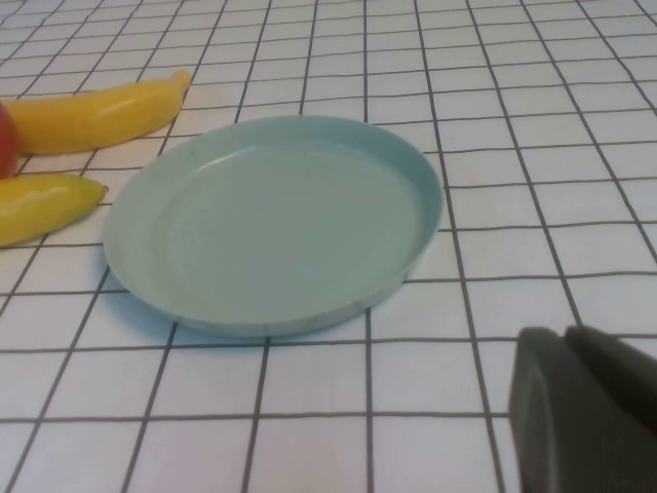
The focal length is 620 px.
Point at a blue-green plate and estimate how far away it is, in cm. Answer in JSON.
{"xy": [272, 220], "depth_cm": 37.5}
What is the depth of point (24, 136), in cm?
44.4
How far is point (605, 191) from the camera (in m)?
0.37
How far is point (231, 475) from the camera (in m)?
0.25
